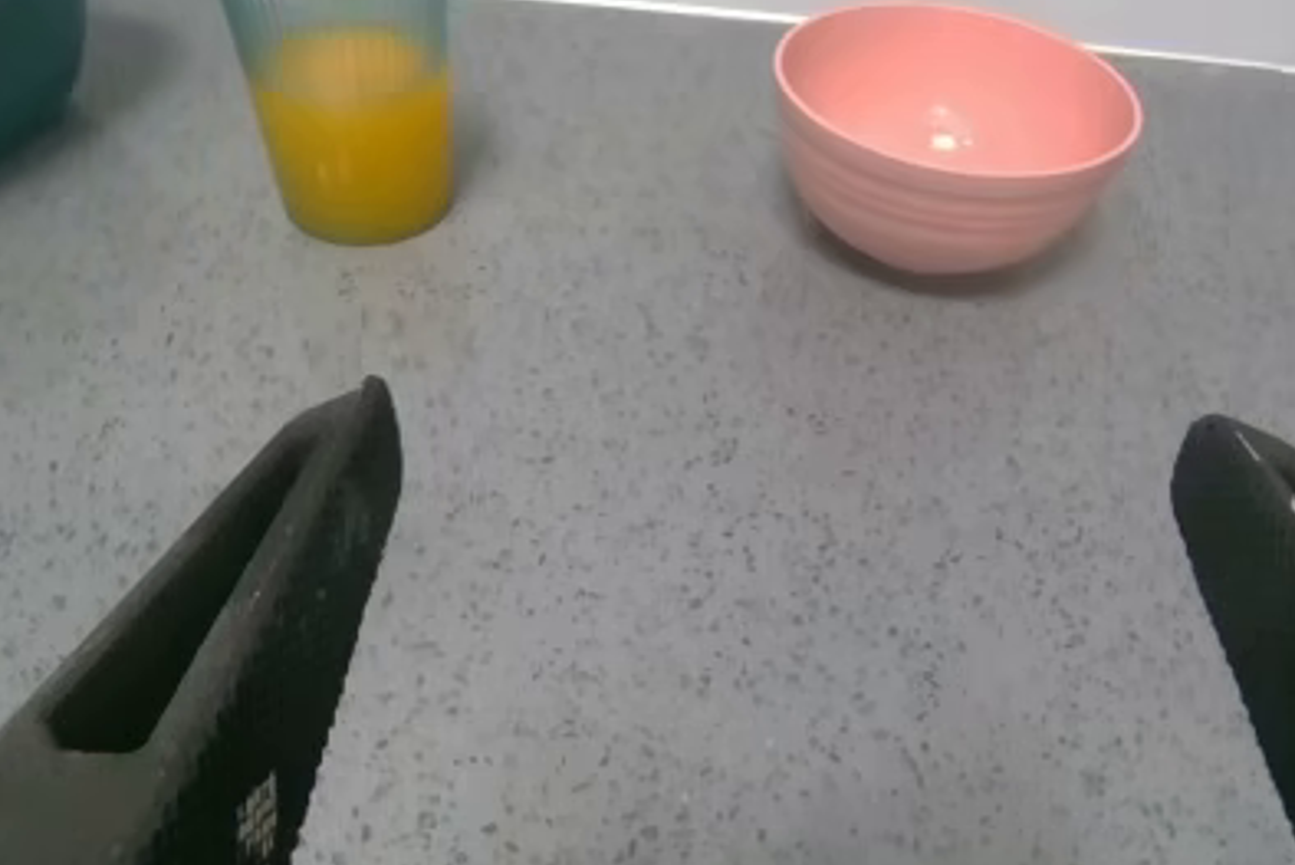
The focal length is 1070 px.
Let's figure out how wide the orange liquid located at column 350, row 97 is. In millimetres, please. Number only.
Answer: 74
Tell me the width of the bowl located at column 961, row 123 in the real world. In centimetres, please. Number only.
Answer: 14.6
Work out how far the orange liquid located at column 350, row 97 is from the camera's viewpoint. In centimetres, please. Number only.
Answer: 41.6
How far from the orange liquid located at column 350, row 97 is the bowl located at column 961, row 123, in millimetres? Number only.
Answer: 279
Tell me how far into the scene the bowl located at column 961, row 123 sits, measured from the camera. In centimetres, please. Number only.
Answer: 50.9
